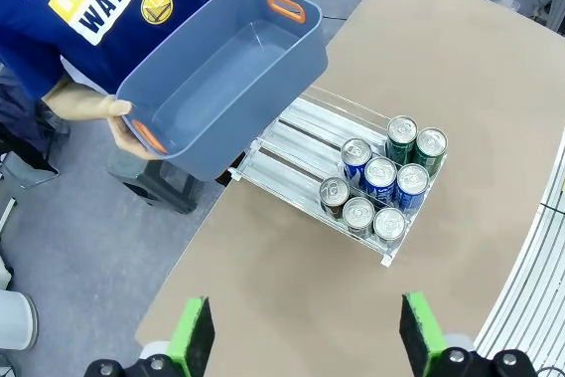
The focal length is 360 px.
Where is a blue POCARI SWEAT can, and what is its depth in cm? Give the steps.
Pixel: (412, 179)
Endpoints: (397, 187), (426, 189)
Apparent size = √((426 − 397)² + (189 − 187)²) = 29 px
True size ≈ 4.7 cm
Distance from the camera = focal length × true size ÷ apparent size = 360 × 4.7 ÷ 29 = 58.3 cm
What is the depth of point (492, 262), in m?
0.61
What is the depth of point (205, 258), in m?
0.73
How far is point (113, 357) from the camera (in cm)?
156.8
